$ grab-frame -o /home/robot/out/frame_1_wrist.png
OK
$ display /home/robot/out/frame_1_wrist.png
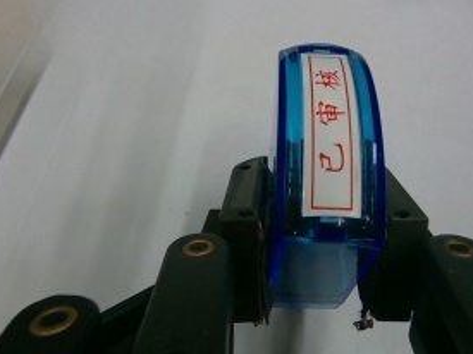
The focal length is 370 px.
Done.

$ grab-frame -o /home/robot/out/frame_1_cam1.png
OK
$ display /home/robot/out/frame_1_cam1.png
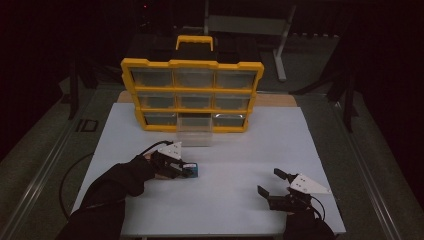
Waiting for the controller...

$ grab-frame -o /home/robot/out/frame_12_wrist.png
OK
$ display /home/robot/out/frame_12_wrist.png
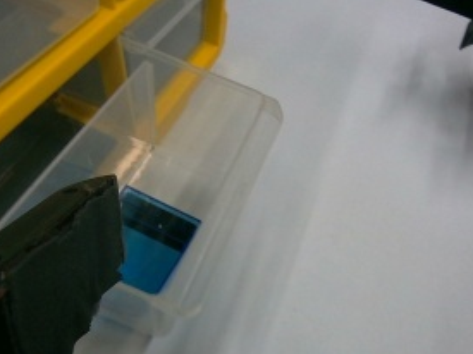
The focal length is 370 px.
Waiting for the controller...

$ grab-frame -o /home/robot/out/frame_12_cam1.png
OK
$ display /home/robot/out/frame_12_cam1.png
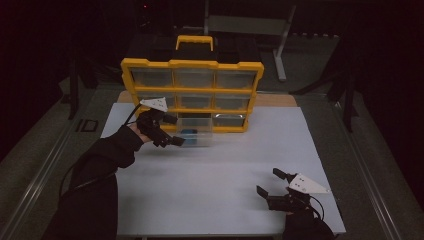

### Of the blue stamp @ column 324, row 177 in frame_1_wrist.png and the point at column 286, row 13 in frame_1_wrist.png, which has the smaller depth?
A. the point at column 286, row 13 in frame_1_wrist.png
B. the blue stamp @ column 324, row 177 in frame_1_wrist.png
B. the blue stamp @ column 324, row 177 in frame_1_wrist.png

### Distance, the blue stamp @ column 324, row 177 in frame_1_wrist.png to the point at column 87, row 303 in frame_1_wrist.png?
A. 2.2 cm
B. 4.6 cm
B. 4.6 cm

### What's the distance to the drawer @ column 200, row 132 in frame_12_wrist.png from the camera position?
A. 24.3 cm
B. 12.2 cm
A. 24.3 cm

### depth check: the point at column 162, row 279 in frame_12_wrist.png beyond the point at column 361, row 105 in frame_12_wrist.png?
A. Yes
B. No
B. No

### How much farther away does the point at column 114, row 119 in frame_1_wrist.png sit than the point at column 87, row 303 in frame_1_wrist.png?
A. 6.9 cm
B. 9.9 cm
B. 9.9 cm

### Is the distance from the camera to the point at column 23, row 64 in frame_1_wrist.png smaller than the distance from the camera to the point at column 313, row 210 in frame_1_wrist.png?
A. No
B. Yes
A. No

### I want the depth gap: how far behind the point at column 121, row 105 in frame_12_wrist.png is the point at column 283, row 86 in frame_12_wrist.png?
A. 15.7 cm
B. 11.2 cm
A. 15.7 cm

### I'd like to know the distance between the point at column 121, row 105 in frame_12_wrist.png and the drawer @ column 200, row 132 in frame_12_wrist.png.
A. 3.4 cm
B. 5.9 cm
B. 5.9 cm

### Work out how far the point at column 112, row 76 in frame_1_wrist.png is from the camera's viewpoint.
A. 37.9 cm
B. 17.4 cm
B. 17.4 cm

